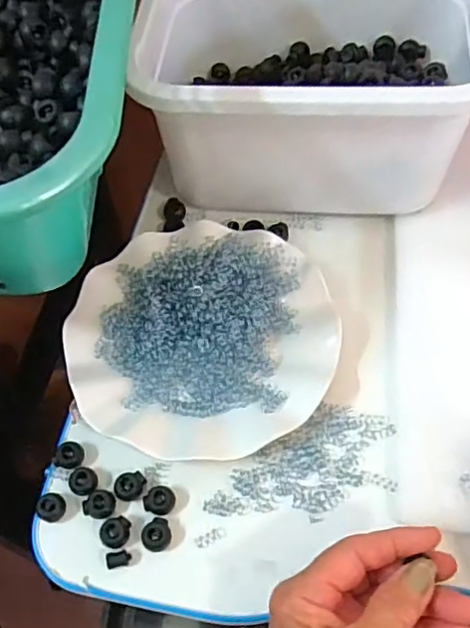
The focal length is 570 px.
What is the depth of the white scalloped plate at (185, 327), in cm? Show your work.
Opposite edges: (62, 341), (341, 341)
Real size: about 19.4 cm
Size in pixels = 341 - 62 = 279 px
Distance = focal length * real size / size in pixels = 570 * 19.4 / 279 = 39.6 cm
